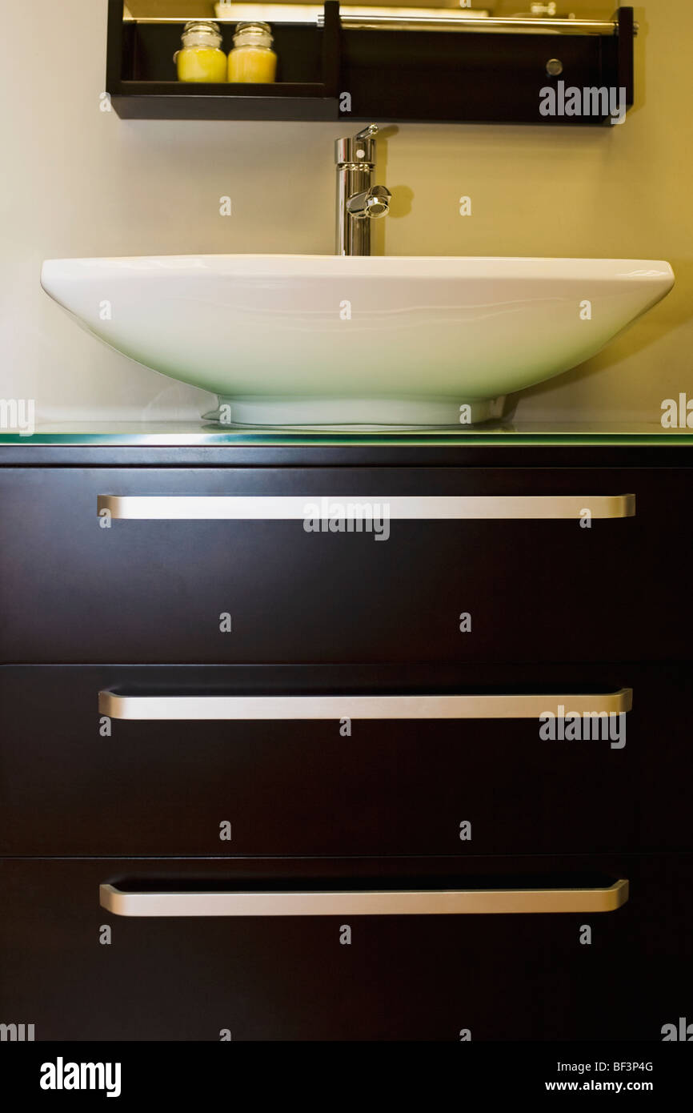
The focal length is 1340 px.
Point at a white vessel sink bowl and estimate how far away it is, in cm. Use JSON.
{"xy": [357, 326], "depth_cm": 101.4}
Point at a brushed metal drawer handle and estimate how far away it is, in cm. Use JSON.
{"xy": [364, 508], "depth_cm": 98.4}
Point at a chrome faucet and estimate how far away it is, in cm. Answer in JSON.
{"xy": [357, 191], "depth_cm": 124.8}
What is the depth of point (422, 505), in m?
0.984
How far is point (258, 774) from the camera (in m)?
1.004
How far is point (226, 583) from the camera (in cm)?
99.0
